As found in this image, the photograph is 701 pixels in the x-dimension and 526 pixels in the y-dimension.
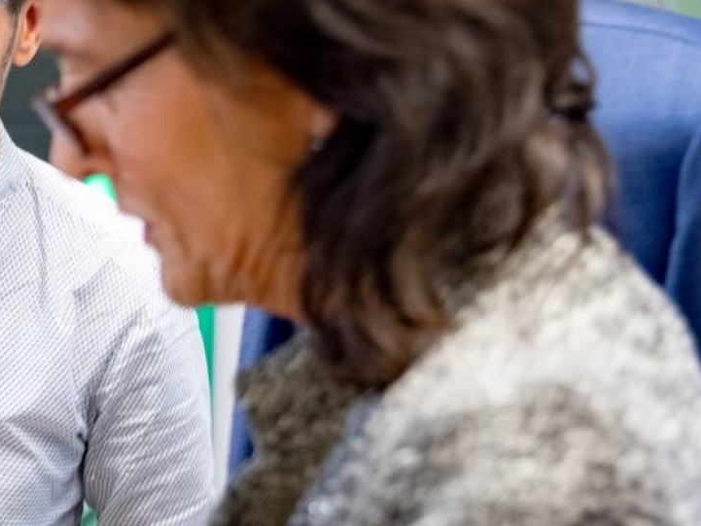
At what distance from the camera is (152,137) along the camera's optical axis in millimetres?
734

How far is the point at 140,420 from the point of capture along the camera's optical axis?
1708 mm

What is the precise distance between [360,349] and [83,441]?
107cm

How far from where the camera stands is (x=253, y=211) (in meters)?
0.73

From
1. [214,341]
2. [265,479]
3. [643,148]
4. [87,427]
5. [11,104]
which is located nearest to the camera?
[265,479]

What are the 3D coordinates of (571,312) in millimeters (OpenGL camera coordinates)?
(73, -16, -663)

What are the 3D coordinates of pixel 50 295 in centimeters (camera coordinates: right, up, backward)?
(-27, -3, -173)

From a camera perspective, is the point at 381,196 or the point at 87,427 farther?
the point at 87,427

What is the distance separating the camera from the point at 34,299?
173 centimetres

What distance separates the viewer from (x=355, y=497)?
26.5 inches

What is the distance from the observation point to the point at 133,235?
1.83 metres

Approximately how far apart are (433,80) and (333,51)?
0.04 meters

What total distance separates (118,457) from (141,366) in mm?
84

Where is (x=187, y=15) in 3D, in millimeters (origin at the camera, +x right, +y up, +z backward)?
(-58, 89, -695)

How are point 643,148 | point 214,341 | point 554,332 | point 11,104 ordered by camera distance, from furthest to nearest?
point 11,104, point 214,341, point 643,148, point 554,332

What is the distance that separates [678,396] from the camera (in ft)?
2.17

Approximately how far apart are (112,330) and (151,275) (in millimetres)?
76

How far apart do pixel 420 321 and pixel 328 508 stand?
0.07 meters

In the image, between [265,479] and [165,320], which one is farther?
[165,320]

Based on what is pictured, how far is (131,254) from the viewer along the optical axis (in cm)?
179

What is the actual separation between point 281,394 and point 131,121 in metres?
0.13

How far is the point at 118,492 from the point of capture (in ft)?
5.60

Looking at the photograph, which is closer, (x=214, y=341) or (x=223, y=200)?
(x=223, y=200)
